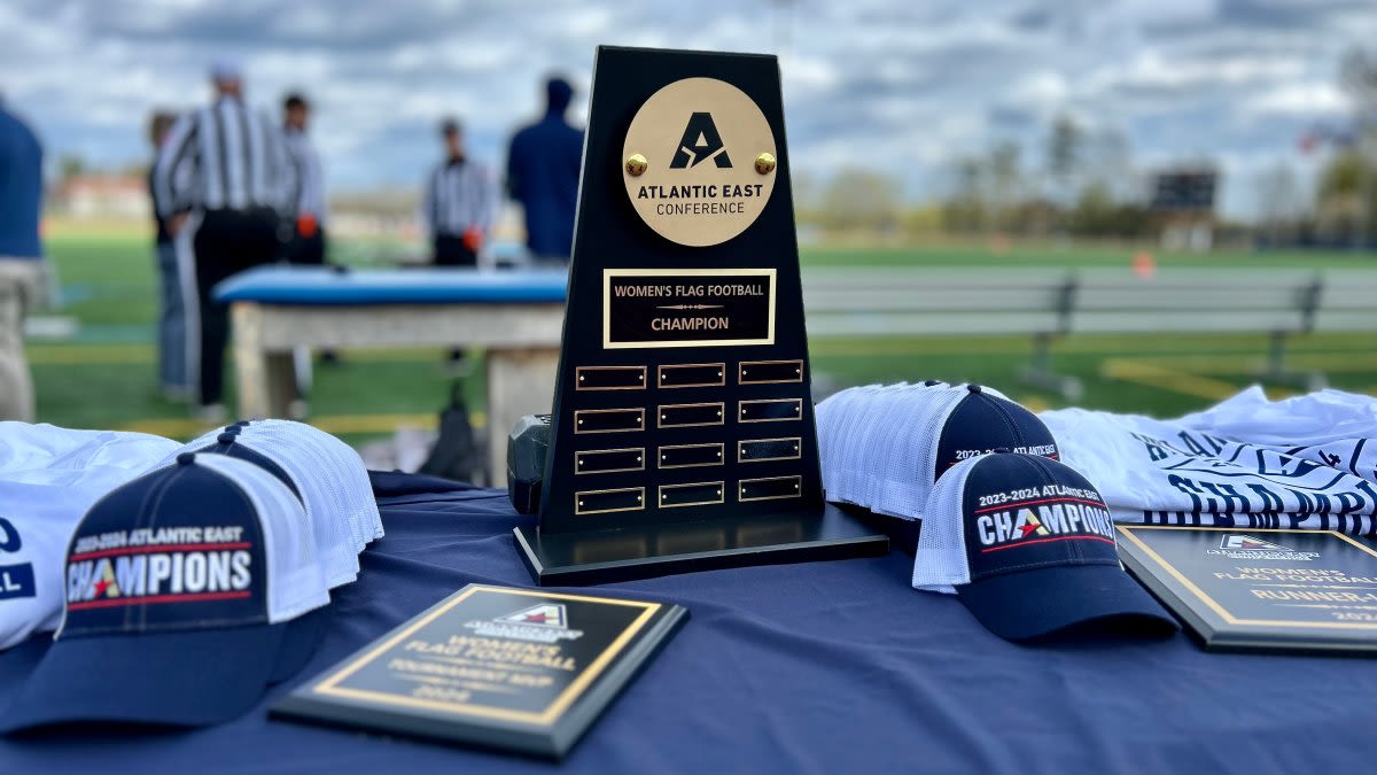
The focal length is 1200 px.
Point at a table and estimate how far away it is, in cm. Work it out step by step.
Position in the image: (399, 322)
Edges: (232, 319), (559, 341)
Apparent size = √((559 - 232)² + (341 - 319)²) = 328 px
True size ≈ 122.7 cm
Distance from the camera = focal length × true size / apparent size = 1200 × 122.7 / 328 = 448.9 cm
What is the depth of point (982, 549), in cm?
184.8
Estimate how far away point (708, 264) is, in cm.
213.5
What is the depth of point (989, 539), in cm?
184.3
